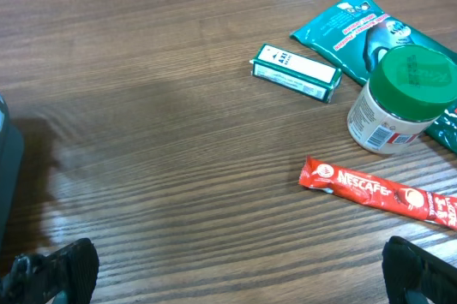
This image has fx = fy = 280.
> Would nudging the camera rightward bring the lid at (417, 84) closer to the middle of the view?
Yes
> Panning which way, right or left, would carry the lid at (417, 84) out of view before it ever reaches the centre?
Left
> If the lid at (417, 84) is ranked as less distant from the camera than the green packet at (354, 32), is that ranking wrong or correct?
Correct
